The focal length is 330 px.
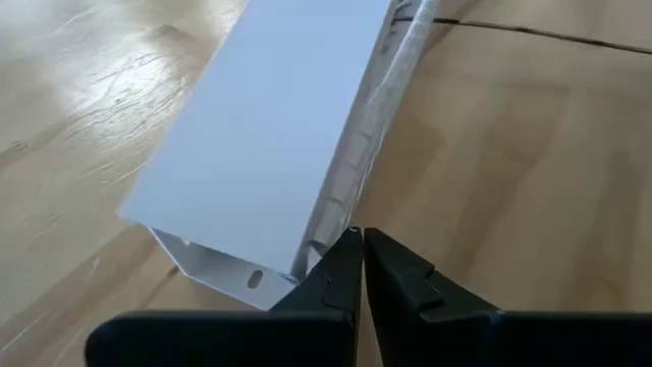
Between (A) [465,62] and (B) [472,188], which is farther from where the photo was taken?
(A) [465,62]

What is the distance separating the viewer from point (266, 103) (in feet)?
0.372

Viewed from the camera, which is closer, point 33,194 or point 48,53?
point 33,194

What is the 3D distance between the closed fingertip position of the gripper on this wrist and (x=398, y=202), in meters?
0.052

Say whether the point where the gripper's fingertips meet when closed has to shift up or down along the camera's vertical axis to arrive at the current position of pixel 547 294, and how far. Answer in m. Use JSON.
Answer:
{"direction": "down", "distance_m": 0.023}

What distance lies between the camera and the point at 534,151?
0.578 feet

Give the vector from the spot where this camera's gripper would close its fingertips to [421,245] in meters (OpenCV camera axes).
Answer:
(0.030, 0.006, 0.032)

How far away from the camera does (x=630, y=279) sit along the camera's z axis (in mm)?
133

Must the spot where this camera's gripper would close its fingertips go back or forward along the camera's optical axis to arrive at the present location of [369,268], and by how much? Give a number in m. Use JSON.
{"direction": "back", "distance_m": 0.020}

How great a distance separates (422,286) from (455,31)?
0.247m

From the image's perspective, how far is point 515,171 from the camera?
0.548 feet

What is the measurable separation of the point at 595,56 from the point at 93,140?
0.332m

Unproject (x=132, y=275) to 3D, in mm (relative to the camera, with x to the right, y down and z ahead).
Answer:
(-79, 36, 132)

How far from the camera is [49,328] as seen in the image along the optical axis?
4.68 inches

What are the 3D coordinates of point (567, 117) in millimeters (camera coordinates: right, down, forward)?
(141, -41, 193)

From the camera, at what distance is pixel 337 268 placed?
7.4cm

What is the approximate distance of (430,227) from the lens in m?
0.147

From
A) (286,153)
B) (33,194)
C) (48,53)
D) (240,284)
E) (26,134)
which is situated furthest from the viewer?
(48,53)

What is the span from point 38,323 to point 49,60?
7.46 inches

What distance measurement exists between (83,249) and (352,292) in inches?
5.17

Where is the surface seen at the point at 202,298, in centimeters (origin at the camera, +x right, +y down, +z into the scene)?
(-4.9, 4.3, 12.7)

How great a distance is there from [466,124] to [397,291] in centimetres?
14.8

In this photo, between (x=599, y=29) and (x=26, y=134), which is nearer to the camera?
(x=26, y=134)

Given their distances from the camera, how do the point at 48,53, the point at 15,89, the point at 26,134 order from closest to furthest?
the point at 26,134 → the point at 15,89 → the point at 48,53

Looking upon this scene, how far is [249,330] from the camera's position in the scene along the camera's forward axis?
34 mm

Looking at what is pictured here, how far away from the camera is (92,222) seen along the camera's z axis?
146 mm

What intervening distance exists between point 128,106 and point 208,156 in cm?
12.6
